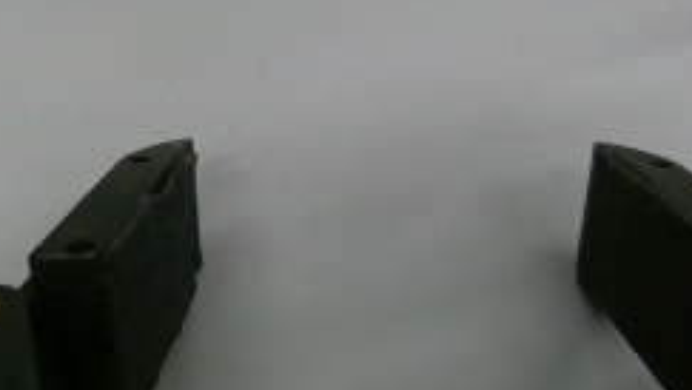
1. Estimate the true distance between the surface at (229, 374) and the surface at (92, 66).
~0.073 metres
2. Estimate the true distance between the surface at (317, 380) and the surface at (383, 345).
~0.013 metres
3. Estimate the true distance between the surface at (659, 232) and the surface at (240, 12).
~0.099 metres
